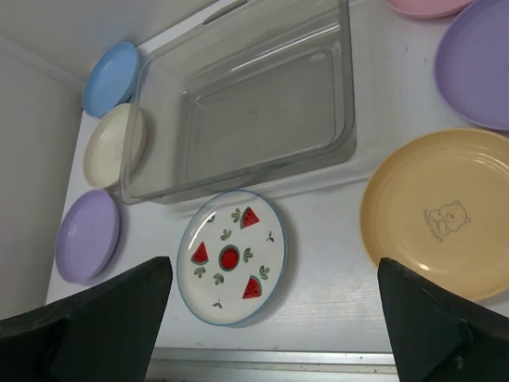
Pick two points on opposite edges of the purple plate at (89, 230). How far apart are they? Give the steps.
Physical size ≈ 19.7 cm
Opposite edges: (69, 282), (105, 192)
Size in the image = sqrt((105 - 69)^2 + (282 - 192)^2) = 97 px
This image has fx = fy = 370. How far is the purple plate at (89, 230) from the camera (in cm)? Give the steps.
Depth = focal length * physical size / size in the image = 370 * 19.7 / 97 = 75.1 cm
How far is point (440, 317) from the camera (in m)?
0.089
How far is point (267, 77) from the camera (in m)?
0.629
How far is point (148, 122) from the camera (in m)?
0.677
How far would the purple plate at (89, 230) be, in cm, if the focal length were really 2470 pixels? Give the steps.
Depth = focal length * physical size / size in the image = 2470 * 19.7 / 97 = 501.6 cm
